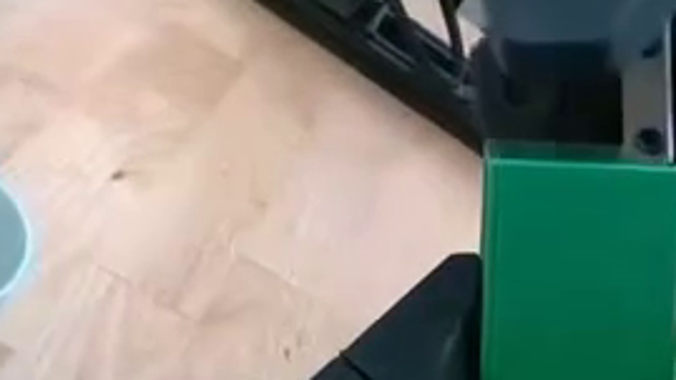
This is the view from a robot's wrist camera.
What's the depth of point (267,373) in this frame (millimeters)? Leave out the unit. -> 331
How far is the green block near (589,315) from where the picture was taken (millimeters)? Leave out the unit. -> 83
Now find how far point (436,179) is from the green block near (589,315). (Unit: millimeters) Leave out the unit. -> 405
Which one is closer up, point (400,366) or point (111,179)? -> point (400,366)
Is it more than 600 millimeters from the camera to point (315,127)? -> Nope
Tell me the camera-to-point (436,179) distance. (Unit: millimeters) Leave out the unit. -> 485
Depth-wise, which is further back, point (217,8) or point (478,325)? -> point (217,8)
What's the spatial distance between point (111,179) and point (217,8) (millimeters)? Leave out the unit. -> 165
